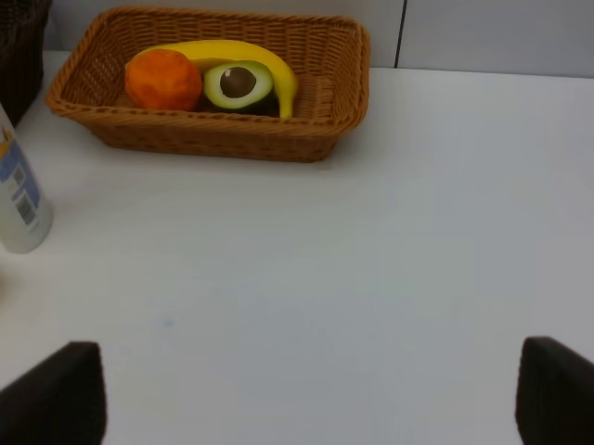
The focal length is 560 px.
Operator: What's the z-distance of the white bottle located at (19, 194) from the camera in mm?
Robot: 450
Operator: How much farther away does the surface at (554, 103) sit than the orange-tan basket located at (214, 134) in mm?
Robot: 109
Operator: What is the direct line distance between the orange-tan basket located at (214, 134) and the surface at (554, 103) in mm?
Robot: 385
